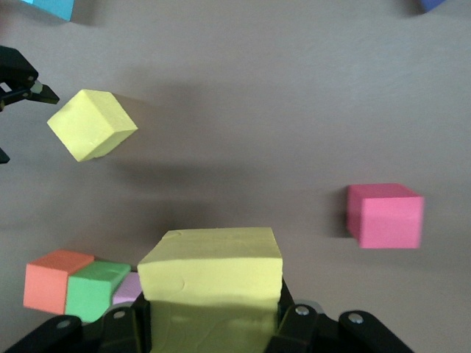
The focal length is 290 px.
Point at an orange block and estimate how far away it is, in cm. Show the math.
Pixel: (55, 280)
Edge pixels: (50, 311), (63, 250)
Size in pixels = √((63 - 50)² + (311 - 250)²) = 62 px
True size ≈ 8.4 cm
Distance from the camera = focal length × true size / size in pixels = 290 × 8.4 / 62 = 39.3 cm
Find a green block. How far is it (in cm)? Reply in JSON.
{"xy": [100, 290], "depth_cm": 36.9}
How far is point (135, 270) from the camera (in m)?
0.426
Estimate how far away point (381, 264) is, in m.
0.379
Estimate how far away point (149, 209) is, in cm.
40.2
